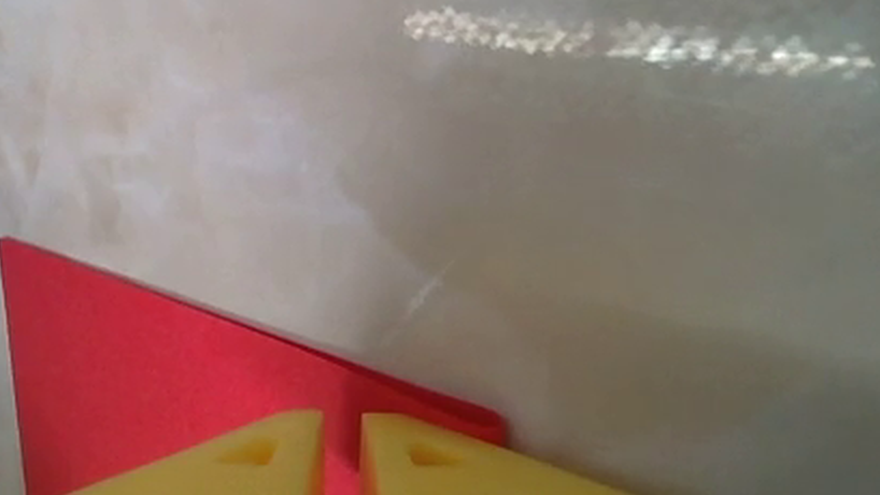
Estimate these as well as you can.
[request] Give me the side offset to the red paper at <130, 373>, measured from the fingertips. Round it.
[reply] 3 cm left.
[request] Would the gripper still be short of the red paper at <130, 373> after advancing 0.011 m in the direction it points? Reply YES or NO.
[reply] YES.
